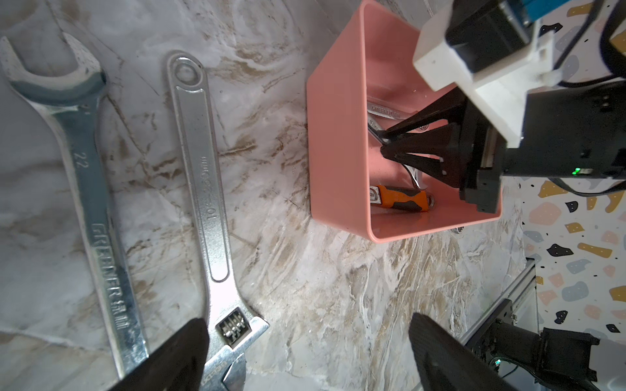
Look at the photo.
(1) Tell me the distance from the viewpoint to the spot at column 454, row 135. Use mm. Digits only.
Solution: 173
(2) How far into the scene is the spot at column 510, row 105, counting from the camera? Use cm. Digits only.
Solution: 13.5
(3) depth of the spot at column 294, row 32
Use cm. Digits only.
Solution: 21.0
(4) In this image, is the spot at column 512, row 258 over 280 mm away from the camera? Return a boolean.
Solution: True
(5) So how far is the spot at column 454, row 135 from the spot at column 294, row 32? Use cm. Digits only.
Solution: 16.9
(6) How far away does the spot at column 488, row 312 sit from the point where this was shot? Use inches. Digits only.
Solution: 17.4
